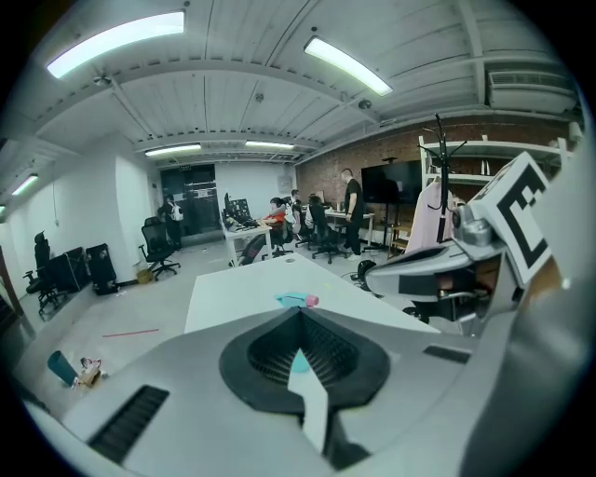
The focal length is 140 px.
> Camera-to-point (196,160) range, in feet?
11.7 ft
> Where along the depth axis is point (201,228), counting from the camera, in feet?
14.1 ft
> what depth is point (324,118) at
In feet, please.
8.4 ft
> Which object has the greater depth, point (335,212) or point (289,231)?
point (335,212)
> Point (396,123) is how far from the camera, in feet?
6.4 ft
> What's the range from the camera to point (215,230), in feet?
15.0 ft
